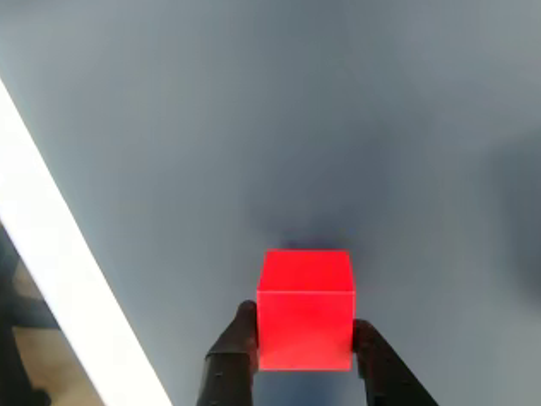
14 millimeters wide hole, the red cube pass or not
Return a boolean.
False
